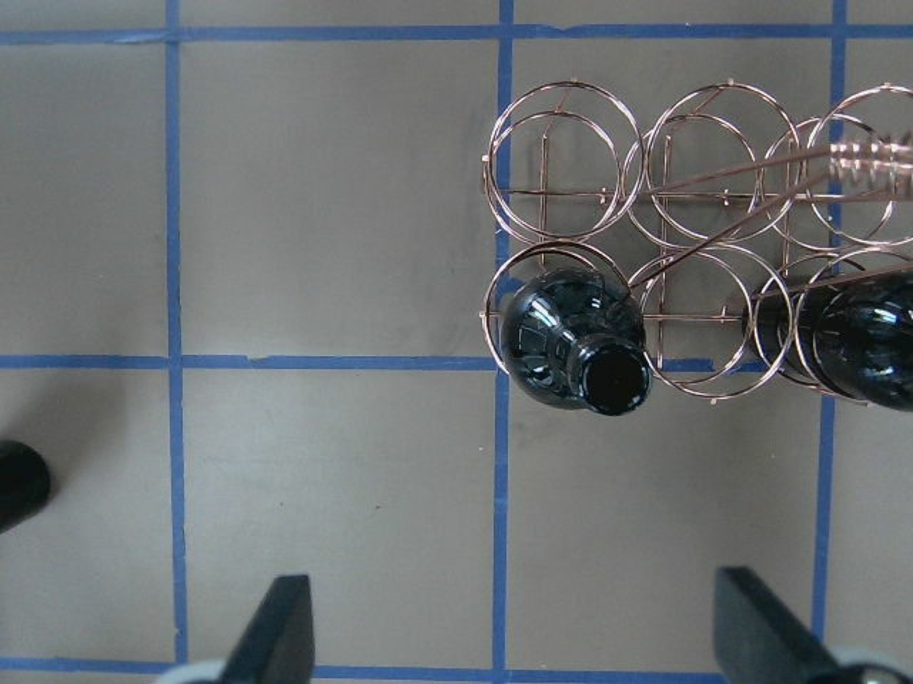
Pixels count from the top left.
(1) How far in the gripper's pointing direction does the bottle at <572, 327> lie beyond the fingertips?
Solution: 5.3 in
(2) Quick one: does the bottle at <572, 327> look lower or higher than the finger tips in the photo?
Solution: higher
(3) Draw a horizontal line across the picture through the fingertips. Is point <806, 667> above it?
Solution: no
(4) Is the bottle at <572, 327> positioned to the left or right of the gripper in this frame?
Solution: right
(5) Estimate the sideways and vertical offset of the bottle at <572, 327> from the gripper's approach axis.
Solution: right by 1.5 in, up by 2.1 in
